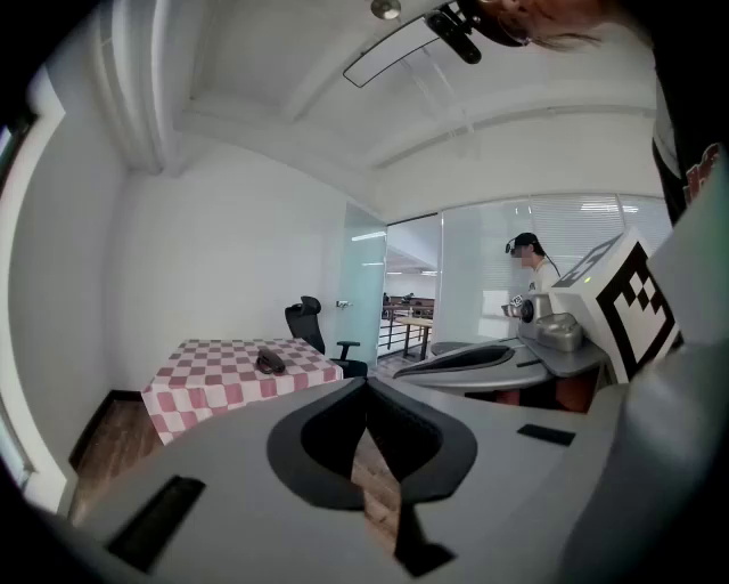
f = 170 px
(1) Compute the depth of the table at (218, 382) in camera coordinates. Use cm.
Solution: approx. 47.3 cm
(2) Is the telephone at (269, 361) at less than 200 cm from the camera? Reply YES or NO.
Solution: YES
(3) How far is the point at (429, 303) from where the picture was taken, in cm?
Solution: approx. 322.0 cm
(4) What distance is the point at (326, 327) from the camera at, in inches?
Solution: approx. 81.0 in
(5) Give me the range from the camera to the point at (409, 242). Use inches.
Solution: approx. 114.6 in
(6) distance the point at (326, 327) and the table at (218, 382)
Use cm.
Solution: approx. 158.8 cm
